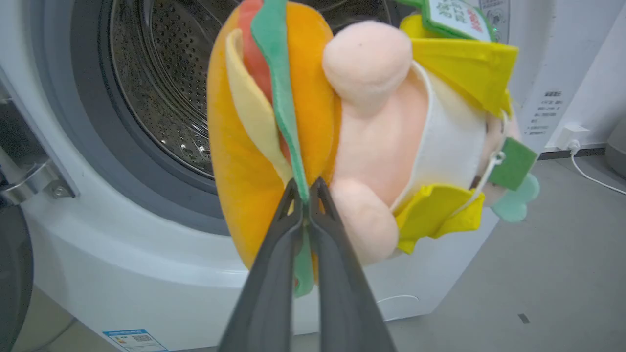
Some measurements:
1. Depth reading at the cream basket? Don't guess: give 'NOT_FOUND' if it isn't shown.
NOT_FOUND
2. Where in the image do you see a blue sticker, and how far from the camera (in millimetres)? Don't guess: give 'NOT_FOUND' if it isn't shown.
<134, 340>, 385 mm
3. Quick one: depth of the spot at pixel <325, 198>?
Close to 90 mm.
